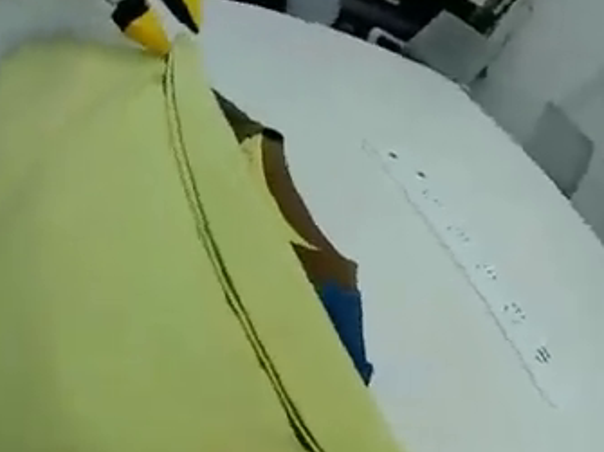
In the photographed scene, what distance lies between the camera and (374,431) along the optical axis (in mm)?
139

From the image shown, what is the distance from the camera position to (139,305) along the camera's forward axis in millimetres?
140

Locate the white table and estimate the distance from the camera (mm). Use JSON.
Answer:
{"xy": [525, 445], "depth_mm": 170}

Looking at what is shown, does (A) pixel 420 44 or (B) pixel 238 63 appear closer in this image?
(B) pixel 238 63

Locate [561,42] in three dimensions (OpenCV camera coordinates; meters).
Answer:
(1.481, -1.236, 1.746)

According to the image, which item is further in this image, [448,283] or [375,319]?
[448,283]

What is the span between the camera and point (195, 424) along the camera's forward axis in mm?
114

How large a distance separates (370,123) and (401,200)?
133mm

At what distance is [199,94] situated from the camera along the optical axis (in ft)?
0.896

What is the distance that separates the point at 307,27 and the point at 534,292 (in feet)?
1.980

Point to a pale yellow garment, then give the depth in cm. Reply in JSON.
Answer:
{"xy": [73, 319], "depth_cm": 12.3}

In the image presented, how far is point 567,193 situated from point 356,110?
5.722 feet

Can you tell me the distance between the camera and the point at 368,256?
234 millimetres

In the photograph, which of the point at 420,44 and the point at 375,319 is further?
the point at 420,44

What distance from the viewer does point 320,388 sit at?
0.145 m

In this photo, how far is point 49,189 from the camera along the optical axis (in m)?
0.160

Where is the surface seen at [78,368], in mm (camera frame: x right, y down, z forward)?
(-81, 44, 111)

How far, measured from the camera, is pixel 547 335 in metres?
0.265

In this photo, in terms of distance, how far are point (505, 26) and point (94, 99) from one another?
8.179 ft
